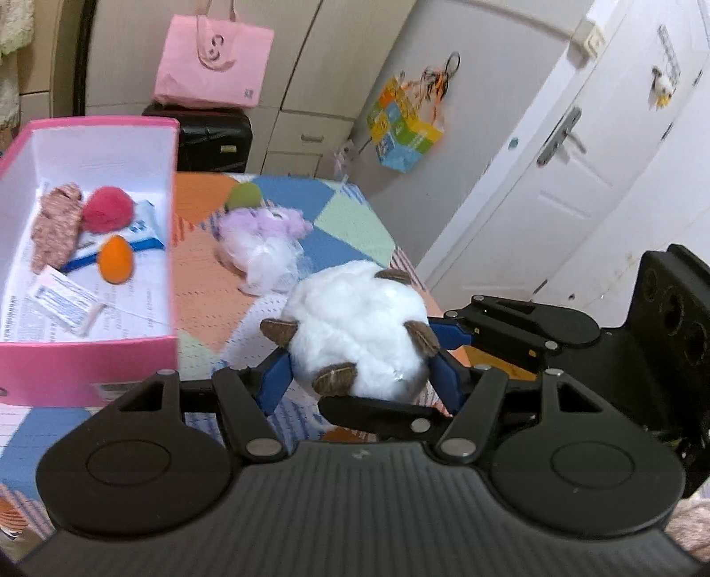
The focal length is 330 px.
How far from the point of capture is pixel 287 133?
3.807ft

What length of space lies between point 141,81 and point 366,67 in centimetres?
79.7

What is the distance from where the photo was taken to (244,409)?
75mm

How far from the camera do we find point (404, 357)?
13.2cm

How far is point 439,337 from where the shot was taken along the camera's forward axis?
0.621ft

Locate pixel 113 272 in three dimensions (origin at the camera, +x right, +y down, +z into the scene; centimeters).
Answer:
(-23.0, -0.1, 24.8)

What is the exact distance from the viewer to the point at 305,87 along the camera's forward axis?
1.031m

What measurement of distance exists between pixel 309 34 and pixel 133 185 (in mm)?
862

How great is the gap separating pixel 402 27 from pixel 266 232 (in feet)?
3.791

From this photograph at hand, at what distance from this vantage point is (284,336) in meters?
0.142

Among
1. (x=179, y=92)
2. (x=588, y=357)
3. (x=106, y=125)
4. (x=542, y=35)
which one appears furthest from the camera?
(x=179, y=92)

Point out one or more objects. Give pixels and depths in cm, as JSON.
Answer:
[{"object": "purple-and-white fluffy toy", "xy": [262, 242], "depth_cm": 32.9}, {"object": "green ball", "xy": [244, 195], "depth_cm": 39.6}, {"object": "red pompom", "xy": [108, 210], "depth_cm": 25.4}, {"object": "orange egg-shaped toy", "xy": [116, 258], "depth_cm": 24.7}, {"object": "pink box", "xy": [89, 360], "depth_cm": 14.0}, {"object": "white door", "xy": [577, 178], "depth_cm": 94.5}]

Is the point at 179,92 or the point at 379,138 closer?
the point at 179,92

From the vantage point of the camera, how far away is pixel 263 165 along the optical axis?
122.6 centimetres

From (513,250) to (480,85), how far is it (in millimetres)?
642

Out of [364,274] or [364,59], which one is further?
[364,59]

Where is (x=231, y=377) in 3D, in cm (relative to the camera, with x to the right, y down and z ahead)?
(-3.9, 3.2, 9.3)

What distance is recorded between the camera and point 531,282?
1.481m
